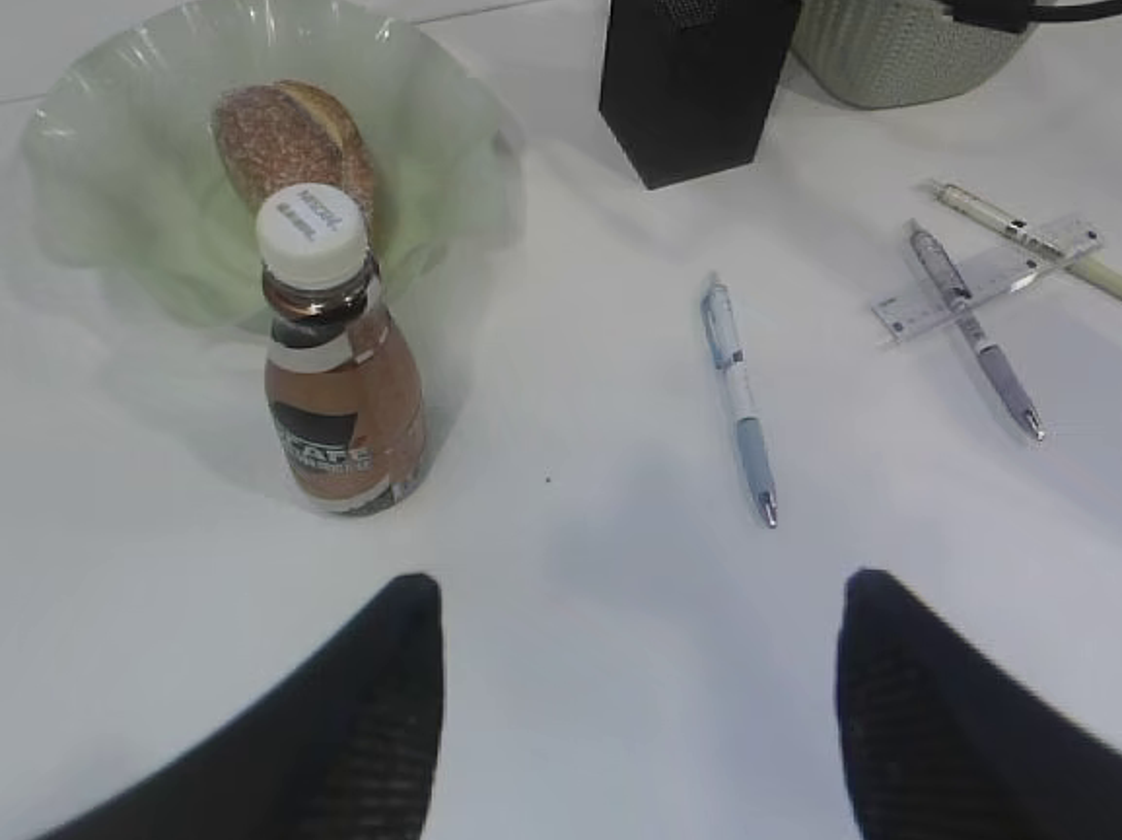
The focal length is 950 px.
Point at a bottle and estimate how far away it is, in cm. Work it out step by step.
Location: (343, 376)
Edges: (266, 369), (398, 329)
Span in pixels = √((398 - 266)² + (369 - 329)²) = 138 px
Physical span ≈ 4.8 cm
Distance = focal length × physical span / span in pixels = 950 × 4.8 / 138 = 33.0 cm
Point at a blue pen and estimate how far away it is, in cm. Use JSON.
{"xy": [720, 317], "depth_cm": 49.3}
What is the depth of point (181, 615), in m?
0.389
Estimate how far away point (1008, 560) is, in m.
0.450
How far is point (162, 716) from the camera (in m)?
0.368
